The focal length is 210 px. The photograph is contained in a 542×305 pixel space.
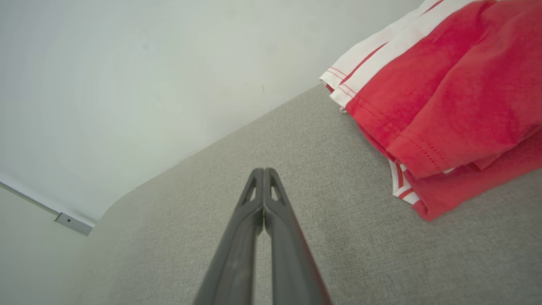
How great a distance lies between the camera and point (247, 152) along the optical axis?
13.24 inches

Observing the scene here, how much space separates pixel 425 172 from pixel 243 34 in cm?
46.2

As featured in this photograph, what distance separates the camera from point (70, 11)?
43.1 centimetres

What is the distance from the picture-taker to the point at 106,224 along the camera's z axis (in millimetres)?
487

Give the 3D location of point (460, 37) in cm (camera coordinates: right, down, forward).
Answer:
(15.6, -9.4, 16.4)

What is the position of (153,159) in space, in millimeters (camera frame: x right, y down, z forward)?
(-394, 27, 702)

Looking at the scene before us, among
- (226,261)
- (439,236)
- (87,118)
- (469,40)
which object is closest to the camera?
(226,261)

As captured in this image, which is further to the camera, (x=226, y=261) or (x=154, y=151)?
(x=154, y=151)

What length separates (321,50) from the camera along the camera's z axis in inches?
19.01

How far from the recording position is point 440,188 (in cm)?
14.2

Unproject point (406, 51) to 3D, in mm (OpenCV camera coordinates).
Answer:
(120, -87, 180)

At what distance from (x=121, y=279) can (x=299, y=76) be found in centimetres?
52.4

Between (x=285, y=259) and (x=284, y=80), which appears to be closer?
(x=285, y=259)

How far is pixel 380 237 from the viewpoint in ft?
0.51

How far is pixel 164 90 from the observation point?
549mm

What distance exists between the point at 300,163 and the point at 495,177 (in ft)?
0.53

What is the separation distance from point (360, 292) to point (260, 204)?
0.390 ft

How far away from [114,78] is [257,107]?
0.38 m

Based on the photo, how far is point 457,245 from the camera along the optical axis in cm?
13.0

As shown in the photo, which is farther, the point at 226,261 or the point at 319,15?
the point at 319,15

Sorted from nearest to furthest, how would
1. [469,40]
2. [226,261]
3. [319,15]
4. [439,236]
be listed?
1. [226,261]
2. [439,236]
3. [469,40]
4. [319,15]

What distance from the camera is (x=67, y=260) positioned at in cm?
84.8

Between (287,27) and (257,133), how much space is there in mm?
259
